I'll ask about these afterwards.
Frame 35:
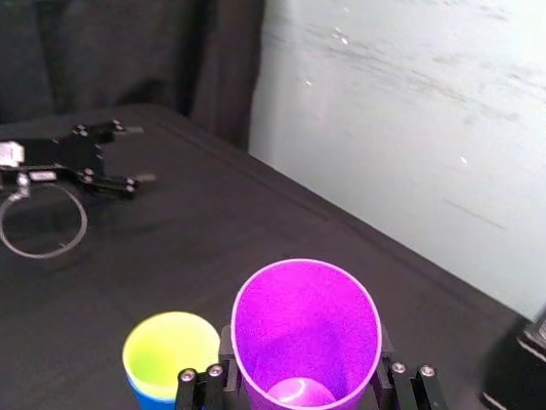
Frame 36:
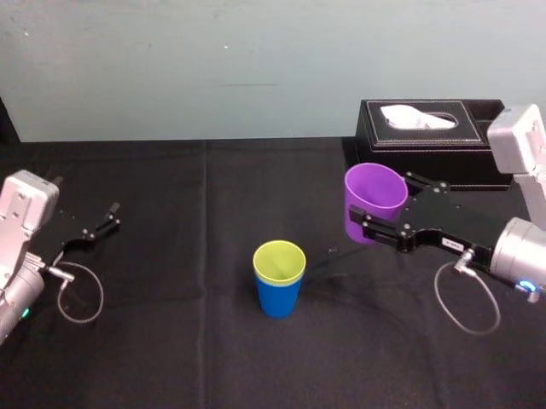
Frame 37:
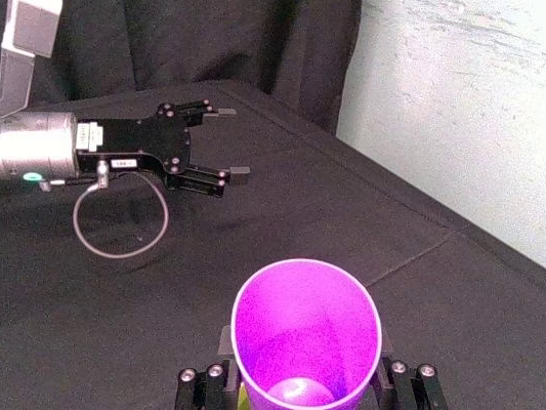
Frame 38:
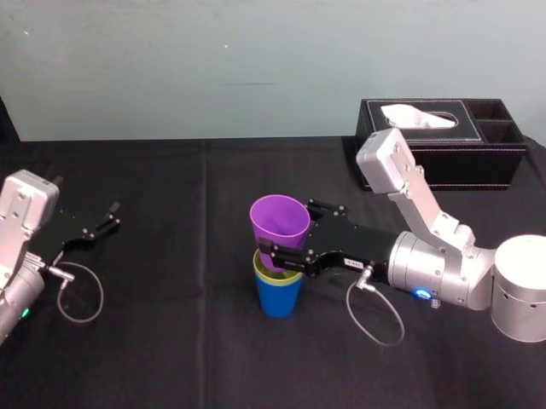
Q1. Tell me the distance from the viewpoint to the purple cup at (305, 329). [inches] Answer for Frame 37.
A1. Around 7.4 inches

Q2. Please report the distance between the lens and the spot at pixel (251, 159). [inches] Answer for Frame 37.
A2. Around 23.3 inches

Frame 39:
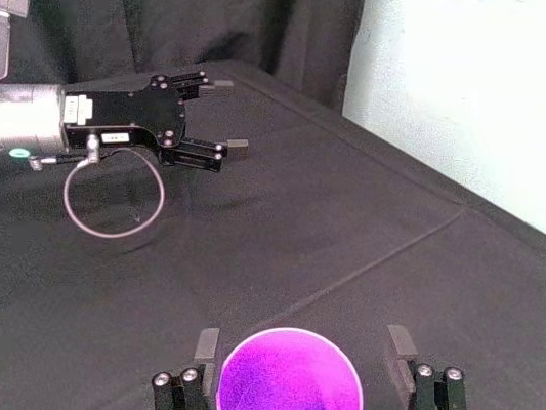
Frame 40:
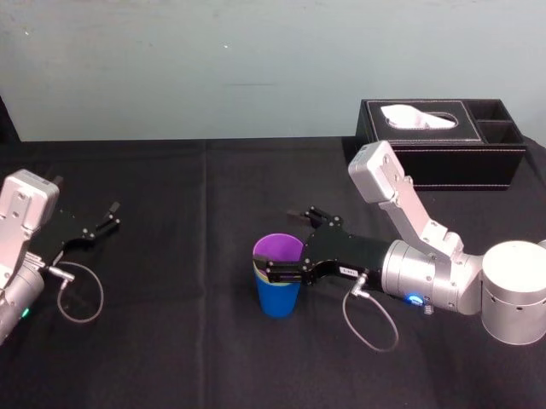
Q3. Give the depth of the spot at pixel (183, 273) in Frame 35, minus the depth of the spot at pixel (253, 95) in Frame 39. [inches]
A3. -8.5 inches

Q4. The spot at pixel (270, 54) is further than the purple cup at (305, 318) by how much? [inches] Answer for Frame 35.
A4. Around 32.5 inches

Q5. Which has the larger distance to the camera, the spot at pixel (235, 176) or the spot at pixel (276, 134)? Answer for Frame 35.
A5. The spot at pixel (276, 134)

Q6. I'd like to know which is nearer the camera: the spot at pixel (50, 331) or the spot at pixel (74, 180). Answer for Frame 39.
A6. The spot at pixel (50, 331)

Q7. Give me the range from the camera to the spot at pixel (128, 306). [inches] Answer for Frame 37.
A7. Around 14.3 inches

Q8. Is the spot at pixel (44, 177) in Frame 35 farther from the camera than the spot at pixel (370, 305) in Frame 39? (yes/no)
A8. Yes

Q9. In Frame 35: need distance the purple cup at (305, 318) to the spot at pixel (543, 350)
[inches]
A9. Around 9.2 inches

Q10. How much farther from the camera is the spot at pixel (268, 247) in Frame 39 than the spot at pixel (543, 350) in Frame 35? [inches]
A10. 3.7 inches

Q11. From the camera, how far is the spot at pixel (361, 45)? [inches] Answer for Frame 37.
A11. Around 36.0 inches

